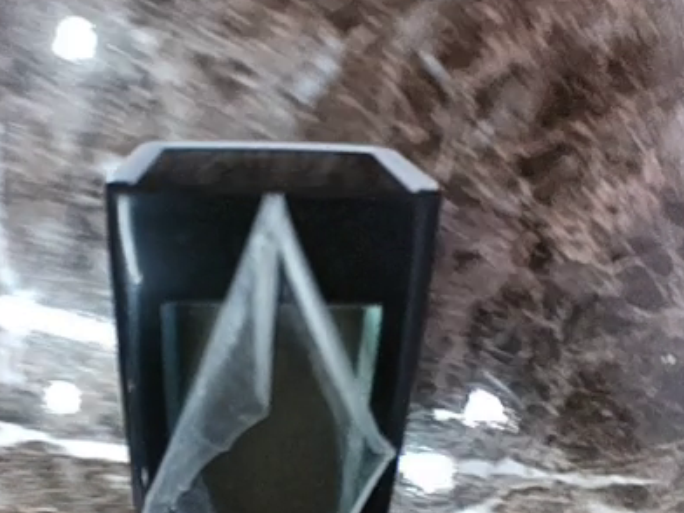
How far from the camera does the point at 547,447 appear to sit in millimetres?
131

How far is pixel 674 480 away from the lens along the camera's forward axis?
132 mm

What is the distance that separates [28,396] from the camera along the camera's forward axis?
0.446 feet

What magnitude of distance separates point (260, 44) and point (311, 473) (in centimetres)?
8.8

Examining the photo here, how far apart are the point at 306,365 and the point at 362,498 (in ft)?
0.059

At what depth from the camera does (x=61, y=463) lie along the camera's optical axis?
0.457 ft

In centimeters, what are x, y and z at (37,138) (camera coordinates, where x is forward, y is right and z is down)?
(12.2, -6.8, -2.8)

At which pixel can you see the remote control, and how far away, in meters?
[266, 414], 0.058 meters

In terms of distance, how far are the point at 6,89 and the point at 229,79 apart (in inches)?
2.13

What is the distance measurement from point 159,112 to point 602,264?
0.100 m

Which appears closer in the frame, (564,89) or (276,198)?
(276,198)

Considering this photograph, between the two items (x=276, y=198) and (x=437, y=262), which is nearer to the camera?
(x=276, y=198)

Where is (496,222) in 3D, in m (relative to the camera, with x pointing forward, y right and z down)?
(0.122, 0.032, -0.007)

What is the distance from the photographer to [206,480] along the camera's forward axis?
59mm

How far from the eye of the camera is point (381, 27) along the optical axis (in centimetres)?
11.5

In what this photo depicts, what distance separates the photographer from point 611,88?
115 millimetres

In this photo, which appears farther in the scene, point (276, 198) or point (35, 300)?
point (35, 300)

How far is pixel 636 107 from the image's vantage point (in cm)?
11.6
